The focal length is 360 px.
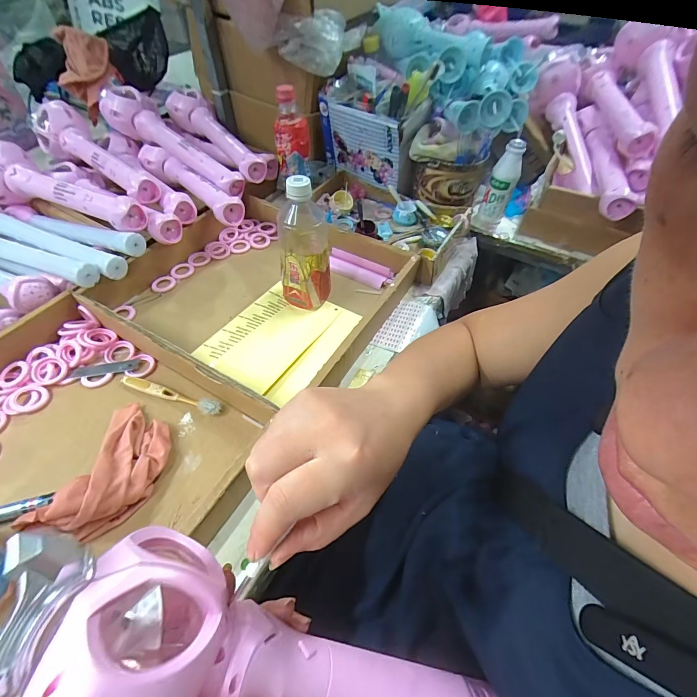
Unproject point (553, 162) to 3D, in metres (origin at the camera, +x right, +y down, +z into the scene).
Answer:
(0.392, -0.355, 0.682)

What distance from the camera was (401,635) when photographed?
1.222 ft

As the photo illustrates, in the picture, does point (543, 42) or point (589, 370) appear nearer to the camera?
point (589, 370)

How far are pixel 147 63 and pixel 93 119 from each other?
1.076 feet

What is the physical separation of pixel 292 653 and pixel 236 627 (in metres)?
0.037

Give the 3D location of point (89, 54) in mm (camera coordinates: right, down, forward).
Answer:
(-496, -564, 684)

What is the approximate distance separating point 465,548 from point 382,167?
657 mm

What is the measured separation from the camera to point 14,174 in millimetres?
558

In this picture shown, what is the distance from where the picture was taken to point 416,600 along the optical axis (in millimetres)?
373

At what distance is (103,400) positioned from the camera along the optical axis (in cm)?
44.3

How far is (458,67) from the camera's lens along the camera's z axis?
638 mm

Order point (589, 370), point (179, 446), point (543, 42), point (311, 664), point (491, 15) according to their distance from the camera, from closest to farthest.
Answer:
point (311, 664) < point (589, 370) < point (179, 446) < point (543, 42) < point (491, 15)

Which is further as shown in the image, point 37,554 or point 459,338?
point 459,338

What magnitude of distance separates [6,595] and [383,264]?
58.9 centimetres

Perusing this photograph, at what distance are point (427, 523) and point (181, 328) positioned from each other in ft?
1.407

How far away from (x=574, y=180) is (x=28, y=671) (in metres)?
0.877

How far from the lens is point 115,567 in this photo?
6.77 inches

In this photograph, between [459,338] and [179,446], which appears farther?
[179,446]

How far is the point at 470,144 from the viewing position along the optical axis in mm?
644

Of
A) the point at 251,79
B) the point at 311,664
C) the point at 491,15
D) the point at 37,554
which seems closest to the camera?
the point at 37,554

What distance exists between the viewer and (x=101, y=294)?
52.4 cm

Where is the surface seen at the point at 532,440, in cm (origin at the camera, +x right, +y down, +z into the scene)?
(14.1, 7.1, 27.4)

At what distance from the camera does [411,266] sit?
0.554 m
